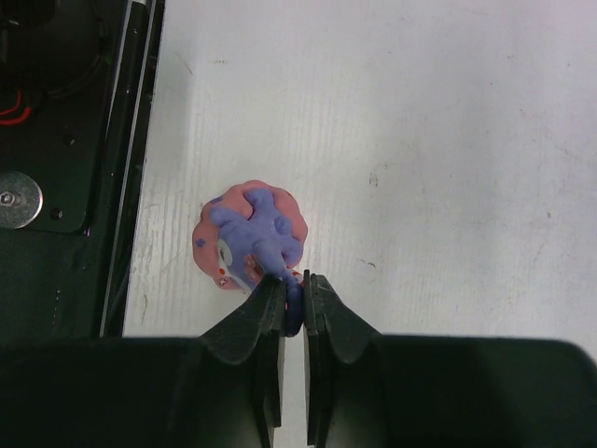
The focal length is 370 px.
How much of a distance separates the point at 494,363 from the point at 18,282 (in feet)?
0.77

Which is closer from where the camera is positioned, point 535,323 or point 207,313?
point 207,313

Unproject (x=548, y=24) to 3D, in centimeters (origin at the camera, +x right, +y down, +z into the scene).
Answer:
(18.1, -14.3, 26.2)

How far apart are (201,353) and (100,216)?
19.4 centimetres

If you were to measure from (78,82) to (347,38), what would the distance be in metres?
0.16

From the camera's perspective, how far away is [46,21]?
0.15m

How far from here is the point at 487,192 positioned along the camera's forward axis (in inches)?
9.68

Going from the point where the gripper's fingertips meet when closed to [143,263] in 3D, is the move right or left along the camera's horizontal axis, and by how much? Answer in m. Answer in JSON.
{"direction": "left", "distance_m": 0.084}

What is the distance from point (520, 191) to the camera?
0.820 ft

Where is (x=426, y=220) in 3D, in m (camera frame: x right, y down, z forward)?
(0.084, -0.001, 0.237)

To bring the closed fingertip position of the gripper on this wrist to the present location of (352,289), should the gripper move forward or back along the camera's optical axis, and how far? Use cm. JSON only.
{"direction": "forward", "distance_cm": 7.7}

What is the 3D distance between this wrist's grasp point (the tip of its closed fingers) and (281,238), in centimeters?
3.3

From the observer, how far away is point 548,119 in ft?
0.84

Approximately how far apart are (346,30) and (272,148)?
0.09 metres

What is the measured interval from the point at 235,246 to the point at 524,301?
205mm

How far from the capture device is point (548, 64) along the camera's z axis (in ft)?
0.85

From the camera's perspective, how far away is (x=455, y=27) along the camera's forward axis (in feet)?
0.82

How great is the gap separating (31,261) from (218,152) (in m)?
0.12

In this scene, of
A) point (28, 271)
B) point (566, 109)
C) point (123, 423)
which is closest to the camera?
point (123, 423)

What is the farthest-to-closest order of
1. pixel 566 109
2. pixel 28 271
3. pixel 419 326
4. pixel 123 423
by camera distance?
pixel 566 109, pixel 419 326, pixel 28 271, pixel 123 423

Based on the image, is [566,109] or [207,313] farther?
[566,109]

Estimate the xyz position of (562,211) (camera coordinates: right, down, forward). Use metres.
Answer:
(0.186, -0.008, 0.255)

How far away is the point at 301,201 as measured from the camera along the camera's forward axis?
22.4 centimetres

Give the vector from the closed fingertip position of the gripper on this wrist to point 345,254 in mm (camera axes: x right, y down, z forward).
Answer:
(33, 1, 78)

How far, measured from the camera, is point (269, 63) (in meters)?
0.23

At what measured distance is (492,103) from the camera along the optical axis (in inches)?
9.86

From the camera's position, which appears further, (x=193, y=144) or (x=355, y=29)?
(x=355, y=29)
